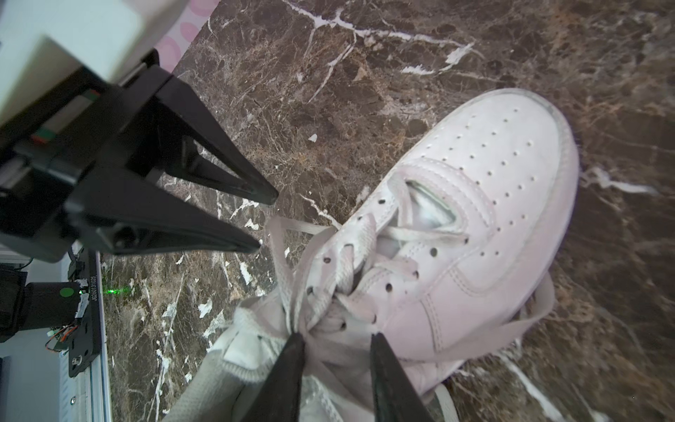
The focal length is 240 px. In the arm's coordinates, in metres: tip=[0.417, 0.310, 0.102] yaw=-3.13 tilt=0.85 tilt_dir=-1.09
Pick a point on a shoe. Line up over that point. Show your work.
Shoe: pixel (432, 266)
Going straight down, the gripper lands at: (337, 345)
Offset right in the picture: about 0.037 m
Offset up in the picture: about 0.030 m
Picture right, in the arm's axes = (cos(yaw), sin(yaw)) = (cos(-3.13), sin(-3.13)) = (-1.000, -0.012)
Picture up, in the arm's axes = (-sin(yaw), cos(yaw)) = (0.012, -1.000)
Move = offset right * picture right + offset up * picture up = 0.037 * (-1.000, -0.012) + 0.030 * (0.012, -1.000) = (-0.037, -0.030) m
Goal = tip + move = (0.417, 0.310) + (-0.037, -0.030) = (0.380, 0.280) m
Length of the move = sqrt((-0.037)^2 + (-0.030)^2) = 0.048 m
Lined up before moving (within 0.02 m)? 0.048 >= 0.02, so no
